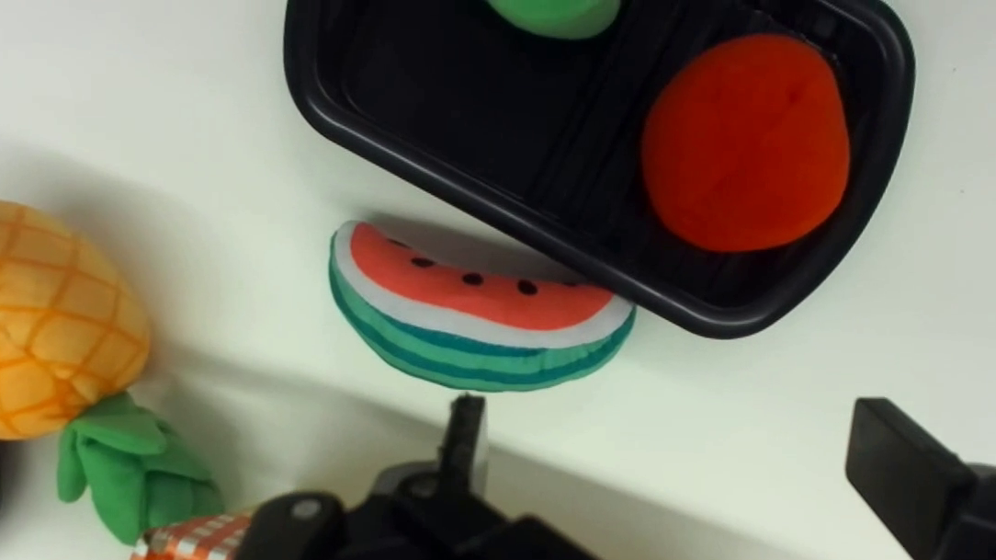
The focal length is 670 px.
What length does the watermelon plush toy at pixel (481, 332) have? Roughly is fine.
12 cm.
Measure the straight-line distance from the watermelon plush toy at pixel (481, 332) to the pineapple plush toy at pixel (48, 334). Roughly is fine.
16 cm.
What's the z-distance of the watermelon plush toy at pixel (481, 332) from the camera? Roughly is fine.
26 cm.
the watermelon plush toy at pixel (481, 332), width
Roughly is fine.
5 cm.
